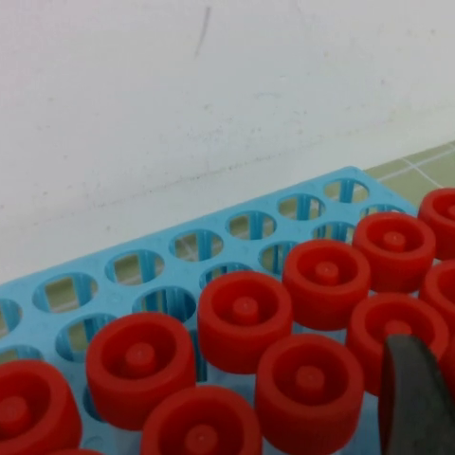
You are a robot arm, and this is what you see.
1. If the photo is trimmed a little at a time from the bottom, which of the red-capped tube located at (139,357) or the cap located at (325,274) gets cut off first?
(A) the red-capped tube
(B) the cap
A
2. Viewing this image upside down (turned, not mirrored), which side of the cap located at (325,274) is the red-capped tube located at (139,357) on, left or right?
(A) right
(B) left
A
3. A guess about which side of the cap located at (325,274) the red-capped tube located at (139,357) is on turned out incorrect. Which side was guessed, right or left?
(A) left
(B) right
B
